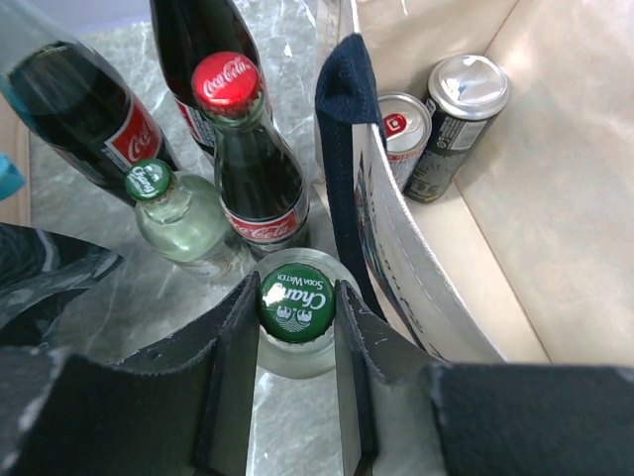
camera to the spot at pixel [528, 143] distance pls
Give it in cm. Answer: about 29 centimetres
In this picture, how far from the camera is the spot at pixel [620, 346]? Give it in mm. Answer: about 278 millimetres
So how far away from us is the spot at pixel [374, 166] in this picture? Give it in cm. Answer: about 14 centimetres
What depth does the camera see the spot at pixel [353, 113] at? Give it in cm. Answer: about 13 centimetres
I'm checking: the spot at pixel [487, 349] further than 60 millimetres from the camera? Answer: yes
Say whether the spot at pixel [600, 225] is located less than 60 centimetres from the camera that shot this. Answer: yes
